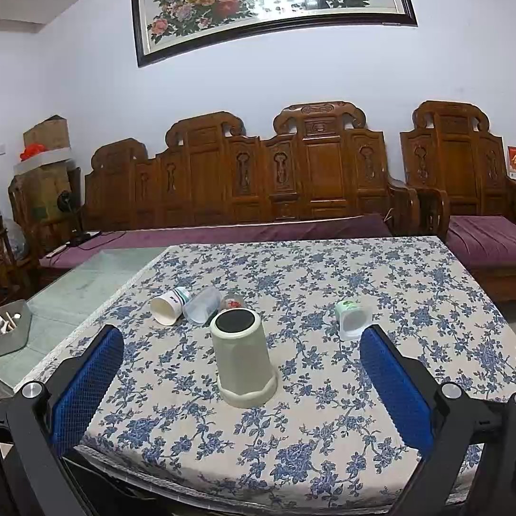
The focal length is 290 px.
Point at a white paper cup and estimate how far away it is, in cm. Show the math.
Location: (167, 305)
Edges: (152, 316), (189, 298)
Apparent span = sqrt((189 - 152)^2 + (316 - 298)^2) = 41 px
Real span ≈ 9.5 cm
Distance from the camera = focal length * real span / apparent span = 290 * 9.5 / 41 = 67.2 cm
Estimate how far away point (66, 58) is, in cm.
176.4
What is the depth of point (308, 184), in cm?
157.2
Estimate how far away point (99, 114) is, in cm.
187.9
